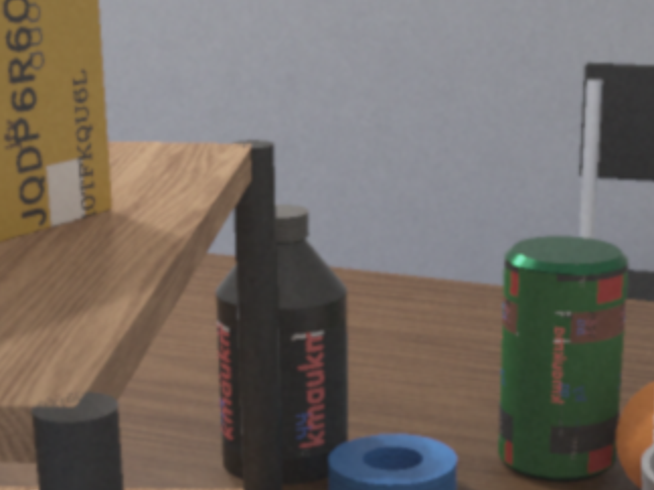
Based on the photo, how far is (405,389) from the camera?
2.889 ft

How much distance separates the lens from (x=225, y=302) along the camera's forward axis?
732 millimetres

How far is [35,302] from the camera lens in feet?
1.364

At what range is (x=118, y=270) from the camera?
0.449 metres

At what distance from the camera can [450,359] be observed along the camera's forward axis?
93.6 cm

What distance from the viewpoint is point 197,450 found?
791 mm

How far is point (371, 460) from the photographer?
0.740 m

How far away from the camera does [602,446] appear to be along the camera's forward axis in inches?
28.96
